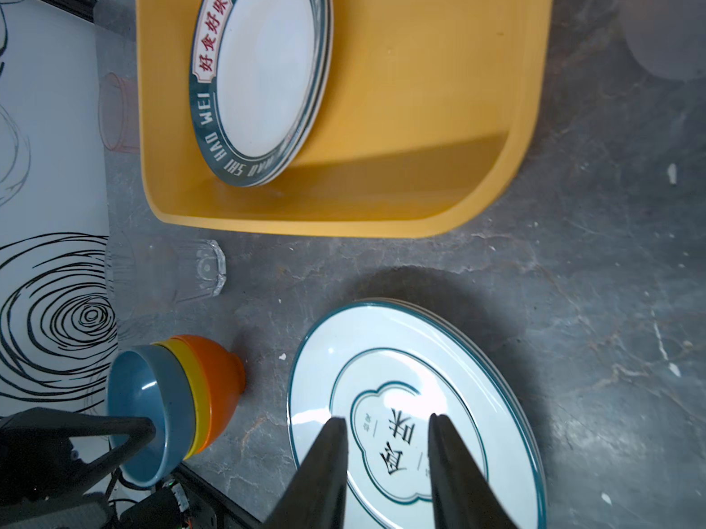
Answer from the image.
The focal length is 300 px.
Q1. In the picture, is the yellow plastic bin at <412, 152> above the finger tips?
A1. yes

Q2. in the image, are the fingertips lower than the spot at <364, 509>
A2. no

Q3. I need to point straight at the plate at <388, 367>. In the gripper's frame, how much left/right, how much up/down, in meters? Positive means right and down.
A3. 0.004, 0.084

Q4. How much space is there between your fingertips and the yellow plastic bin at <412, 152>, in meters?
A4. 0.171

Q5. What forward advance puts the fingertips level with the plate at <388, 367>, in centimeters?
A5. 10.7

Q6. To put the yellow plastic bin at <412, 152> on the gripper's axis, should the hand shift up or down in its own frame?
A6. up

